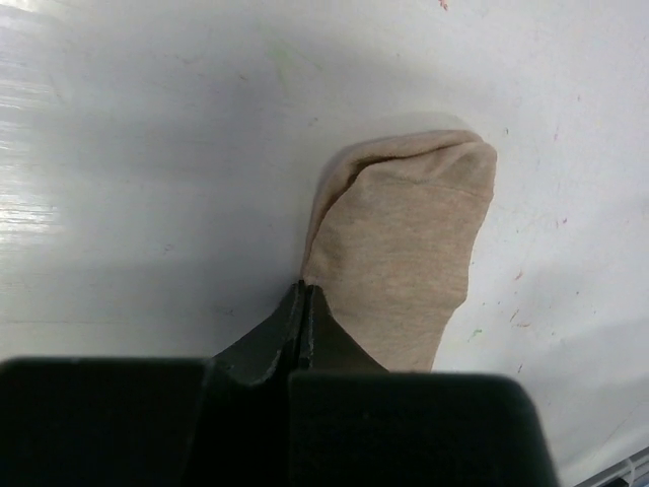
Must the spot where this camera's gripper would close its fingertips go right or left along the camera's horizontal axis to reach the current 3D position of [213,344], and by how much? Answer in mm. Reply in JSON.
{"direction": "left", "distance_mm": 34}

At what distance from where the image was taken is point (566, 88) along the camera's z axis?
183 millimetres

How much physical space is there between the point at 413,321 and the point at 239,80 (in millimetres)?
130

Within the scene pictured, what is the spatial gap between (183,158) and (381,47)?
0.075m

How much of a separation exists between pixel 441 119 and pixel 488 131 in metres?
0.028

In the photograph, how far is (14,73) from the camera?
0.302 feet

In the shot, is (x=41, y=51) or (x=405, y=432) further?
(x=41, y=51)

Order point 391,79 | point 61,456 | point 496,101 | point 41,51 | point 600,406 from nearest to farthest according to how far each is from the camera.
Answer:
point 61,456 → point 41,51 → point 391,79 → point 496,101 → point 600,406

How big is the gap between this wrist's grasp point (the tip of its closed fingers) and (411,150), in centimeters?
6.7

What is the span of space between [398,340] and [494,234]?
7.1 centimetres

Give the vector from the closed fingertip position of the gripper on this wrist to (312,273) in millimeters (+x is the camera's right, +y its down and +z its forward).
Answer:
(2, -7, 3)

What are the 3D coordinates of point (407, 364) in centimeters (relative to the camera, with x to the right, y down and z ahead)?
(4.2, 6.0, 20.0)

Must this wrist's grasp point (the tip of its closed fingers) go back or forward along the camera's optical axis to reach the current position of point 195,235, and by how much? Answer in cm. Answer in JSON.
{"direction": "back", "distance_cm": 2.3}

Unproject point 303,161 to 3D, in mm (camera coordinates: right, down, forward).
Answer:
(-7, -29, 134)

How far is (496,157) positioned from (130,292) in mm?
154

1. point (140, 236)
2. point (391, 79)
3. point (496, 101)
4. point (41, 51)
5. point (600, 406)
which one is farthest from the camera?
point (600, 406)

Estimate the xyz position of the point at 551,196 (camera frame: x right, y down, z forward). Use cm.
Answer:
(12.1, -2.6, 20.8)

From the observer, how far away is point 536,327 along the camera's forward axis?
252mm

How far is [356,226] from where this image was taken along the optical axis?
0.154 meters

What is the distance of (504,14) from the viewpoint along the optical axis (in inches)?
5.98

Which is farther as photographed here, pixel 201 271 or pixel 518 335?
pixel 518 335

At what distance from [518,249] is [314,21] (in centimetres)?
15.8

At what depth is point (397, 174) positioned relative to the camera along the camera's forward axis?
0.154 metres

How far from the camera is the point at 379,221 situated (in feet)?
0.521

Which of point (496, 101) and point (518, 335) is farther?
point (518, 335)

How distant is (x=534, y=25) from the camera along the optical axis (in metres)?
0.161

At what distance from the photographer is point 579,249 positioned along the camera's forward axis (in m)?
0.242
